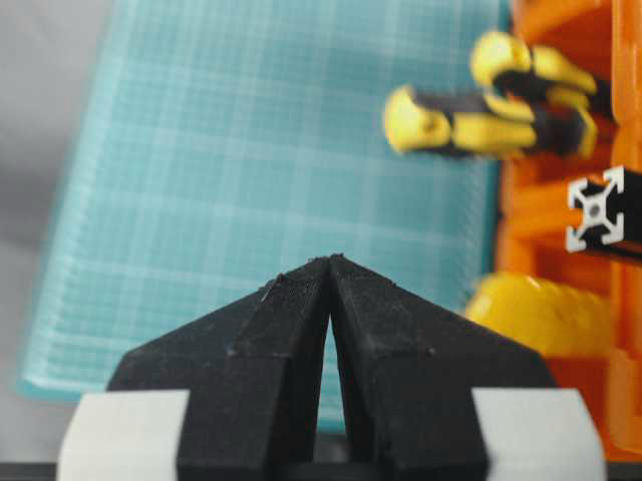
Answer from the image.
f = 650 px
Query: What's the depth of the spot at (199,269) in this frame (centimetres)? A rough figure will do. Answer in a sentence.
Result: The depth is 43 cm.
Query: What's the distance from my viewpoint to the spot at (615,172) (centimetres)? A rough figure will do. Tell me briefly.
Result: Somewhere near 17 cm.
Query: Camera-to-spot at (239,456) range (centimetres)? A rough figure will do. Tell me briefly.
Result: Depth: 7 cm.
Query: Range to the spot at (203,166) (centimetres)? A rough figure will do. Tell me briefly.
Result: Maybe 45 cm.
